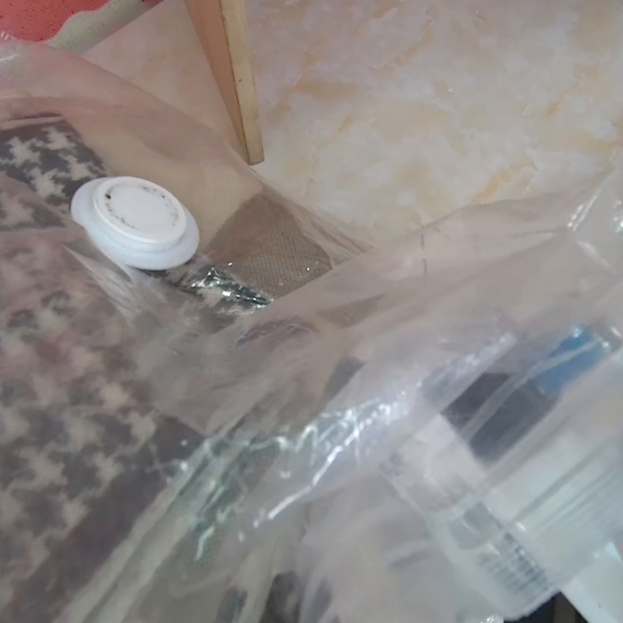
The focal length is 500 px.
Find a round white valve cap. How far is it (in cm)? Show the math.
Position in the image: (133, 218)
Edges: (93, 179), (180, 266)
Apparent size = √((180 − 93)² + (266 − 179)²) = 123 px
Real size ≈ 7.0 cm
Depth = focal length × real size ÷ apparent size = 500 × 7.0 ÷ 123 = 28.5 cm
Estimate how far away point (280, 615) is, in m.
0.080
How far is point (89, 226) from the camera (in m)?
0.274
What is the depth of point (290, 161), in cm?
41.3
